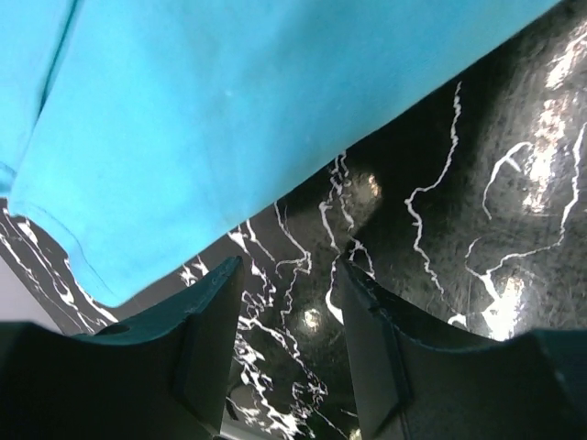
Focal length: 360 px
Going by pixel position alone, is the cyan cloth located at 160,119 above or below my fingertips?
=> Above
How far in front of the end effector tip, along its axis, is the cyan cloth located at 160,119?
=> Roughly 4.0 cm
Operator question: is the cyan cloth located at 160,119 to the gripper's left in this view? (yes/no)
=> Yes
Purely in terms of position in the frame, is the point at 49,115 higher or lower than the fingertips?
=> Higher
